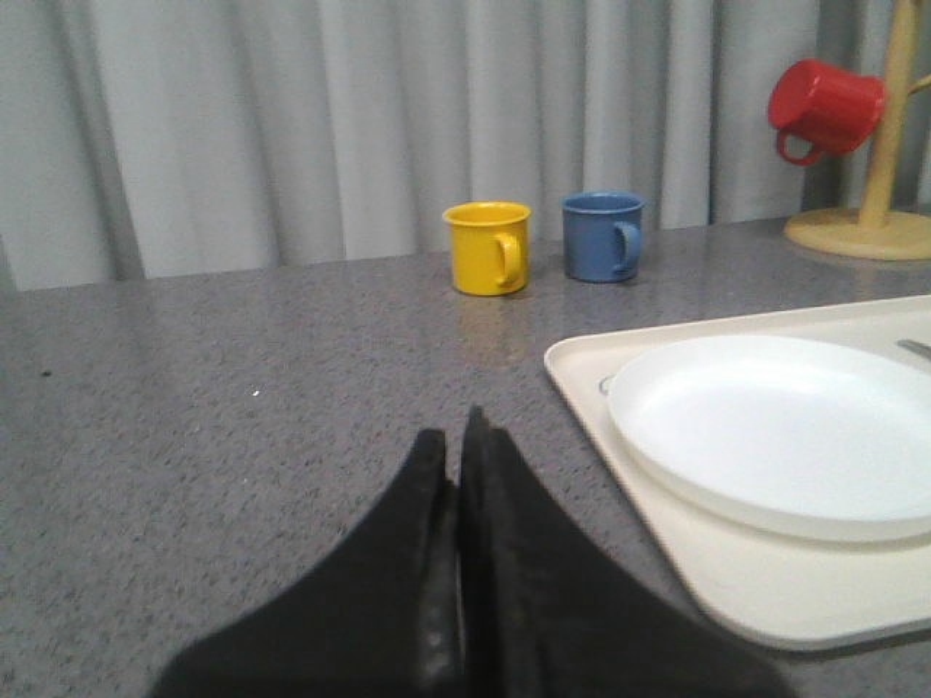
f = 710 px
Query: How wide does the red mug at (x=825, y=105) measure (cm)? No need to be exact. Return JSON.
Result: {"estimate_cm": 10}
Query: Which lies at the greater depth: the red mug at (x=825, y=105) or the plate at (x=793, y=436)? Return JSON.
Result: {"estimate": "red mug"}
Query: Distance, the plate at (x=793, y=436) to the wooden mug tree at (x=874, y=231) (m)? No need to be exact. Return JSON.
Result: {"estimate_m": 0.41}
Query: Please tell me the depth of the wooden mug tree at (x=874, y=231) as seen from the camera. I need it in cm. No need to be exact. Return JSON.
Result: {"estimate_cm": 70}
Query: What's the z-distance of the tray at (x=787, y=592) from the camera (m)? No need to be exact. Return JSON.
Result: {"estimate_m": 0.29}
